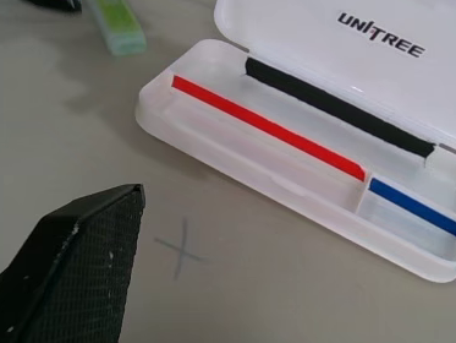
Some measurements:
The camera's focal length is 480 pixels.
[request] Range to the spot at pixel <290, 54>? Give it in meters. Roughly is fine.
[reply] Approximately 0.32 m.
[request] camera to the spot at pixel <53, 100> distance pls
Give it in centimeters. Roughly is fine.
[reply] Around 30 cm.
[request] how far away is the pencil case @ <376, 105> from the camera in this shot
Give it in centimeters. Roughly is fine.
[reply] About 32 cm.
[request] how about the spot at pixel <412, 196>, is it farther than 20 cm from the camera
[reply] yes
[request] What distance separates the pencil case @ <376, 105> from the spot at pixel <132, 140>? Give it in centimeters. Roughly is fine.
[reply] Close to 16 cm.
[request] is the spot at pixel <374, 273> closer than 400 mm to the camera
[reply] yes
